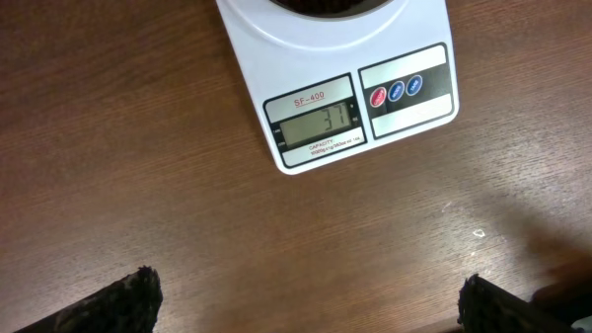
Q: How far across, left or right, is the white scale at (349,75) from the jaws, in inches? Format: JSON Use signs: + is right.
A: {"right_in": 1.0}
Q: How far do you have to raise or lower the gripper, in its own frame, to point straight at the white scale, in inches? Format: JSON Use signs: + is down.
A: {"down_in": -1.4}
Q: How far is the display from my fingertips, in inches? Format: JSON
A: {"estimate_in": 6.6}
